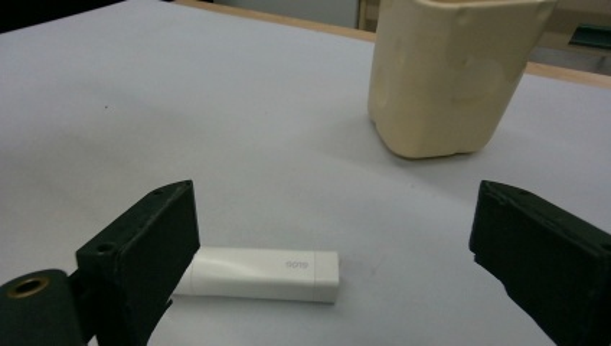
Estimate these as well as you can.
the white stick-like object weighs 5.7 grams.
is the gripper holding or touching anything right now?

it doesn't look like it's holding anything, its black fingers are open.

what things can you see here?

there's a small white stick-like object, a cream-coloured container and black gripper fingers over a white table.

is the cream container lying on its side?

no, it's upright.

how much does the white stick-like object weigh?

it weighs 5.7 grams.

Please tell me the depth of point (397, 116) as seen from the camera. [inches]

8.5 inches

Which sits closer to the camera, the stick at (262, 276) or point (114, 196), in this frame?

The stick at (262, 276)

